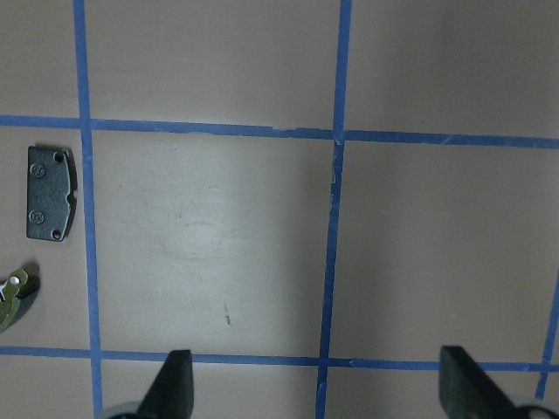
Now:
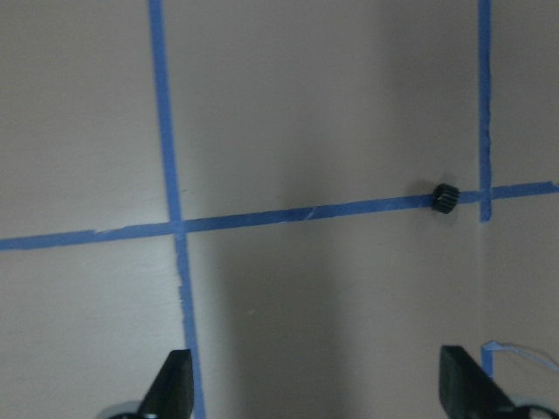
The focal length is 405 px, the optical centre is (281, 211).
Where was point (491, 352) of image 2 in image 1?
out of view
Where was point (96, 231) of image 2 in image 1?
[273, 128]
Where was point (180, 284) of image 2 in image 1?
[331, 181]
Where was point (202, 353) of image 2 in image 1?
[339, 236]
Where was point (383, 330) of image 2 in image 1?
[483, 243]
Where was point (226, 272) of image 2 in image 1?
[370, 177]
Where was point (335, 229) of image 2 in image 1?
[463, 155]
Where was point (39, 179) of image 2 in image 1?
[237, 78]
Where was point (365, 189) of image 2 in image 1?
[493, 126]
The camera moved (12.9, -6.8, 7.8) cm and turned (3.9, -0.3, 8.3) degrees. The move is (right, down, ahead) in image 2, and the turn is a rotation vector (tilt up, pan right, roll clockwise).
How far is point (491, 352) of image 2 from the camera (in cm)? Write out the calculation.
In image 1: out of view, so can't triangulate
Depth by eye ~ 33.7 cm
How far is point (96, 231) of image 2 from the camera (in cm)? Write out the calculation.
In image 1: (273, 128)
Lens distortion: small
With the camera's turn undone = (273, 128) rotated by (-3.9, 0.3, -8.3) degrees = (265, 158)
Parallax in x = 265 - 96 = 169 px
Pixels from centre = 265 - 281 = -16 px
Depth = (focal length * move right - pixels from centre * move ahead) / parallax = (405 * 12.9 - (-16) * 7.8) / 169 = (5224.5 - (-124.8)) / 169 = 5349.3 / 169 = 31.7 cm
